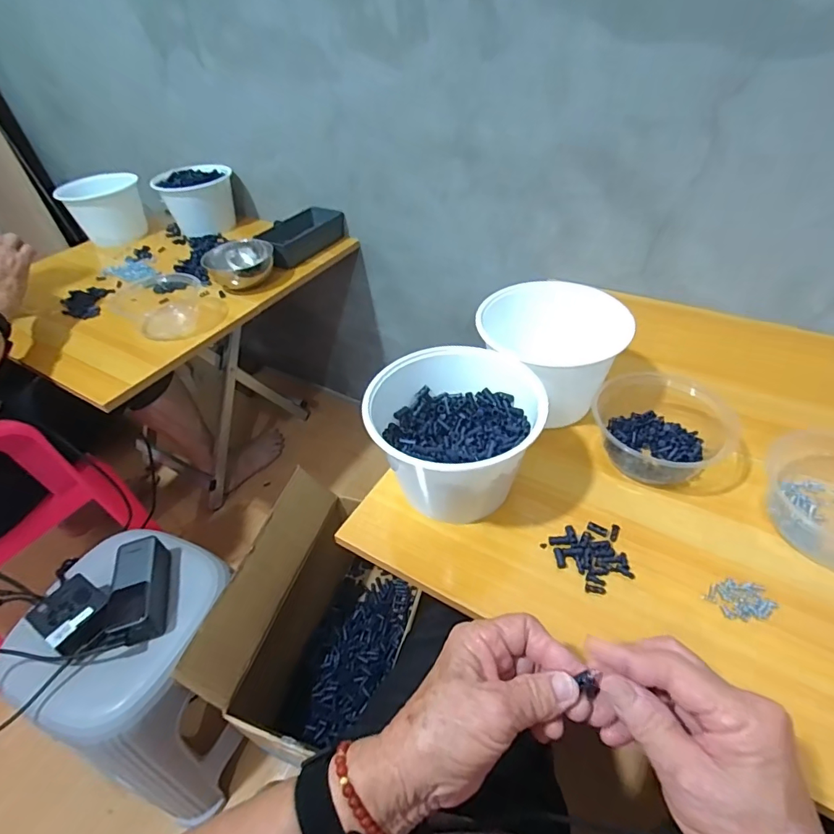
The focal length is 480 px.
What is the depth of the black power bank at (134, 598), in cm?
64.5
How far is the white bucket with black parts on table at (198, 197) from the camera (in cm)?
106.0
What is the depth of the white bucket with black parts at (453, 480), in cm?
49.2
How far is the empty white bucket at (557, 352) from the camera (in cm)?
56.5
